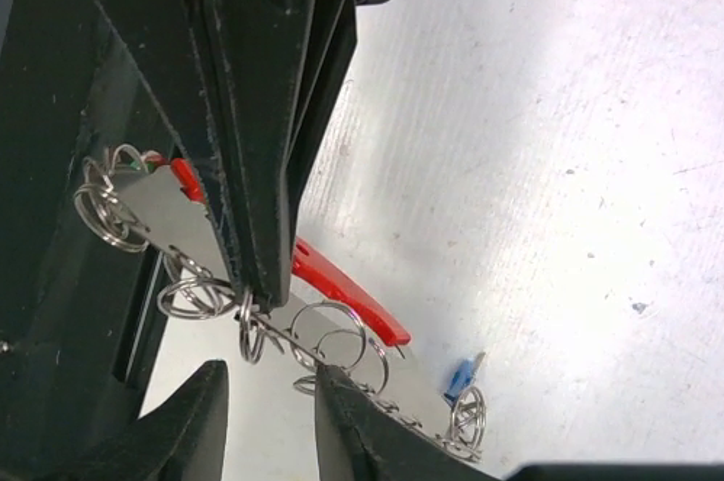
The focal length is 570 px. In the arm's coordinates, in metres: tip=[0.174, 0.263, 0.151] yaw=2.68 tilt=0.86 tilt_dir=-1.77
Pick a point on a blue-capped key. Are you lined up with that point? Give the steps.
Blue-capped key: pixel (460, 378)
Spot straight below the gripper: (359, 329)
Offset right in the picture ~ 0.050 m
Offset up in the picture ~ -0.023 m
Picture right, in the arm's axes = (cos(yaw), sin(yaw)) = (cos(2.68), sin(2.68)) = (-0.895, 0.445)
Picture up, in the arm's axes = (-sin(yaw), cos(yaw)) = (-0.445, -0.895)
Move = offset right * picture right + offset up * picture up = 0.050 * (-0.895, 0.445) + (-0.023) * (-0.445, -0.895) = (-0.035, 0.043) m
Goal = tip + move = (0.174, 0.263) + (-0.035, 0.043) = (0.139, 0.306) m
Length of the move = sqrt((-0.035)**2 + 0.043**2) = 0.055 m
Lined up (within 0.02 m)? 0.055 >= 0.02, so no
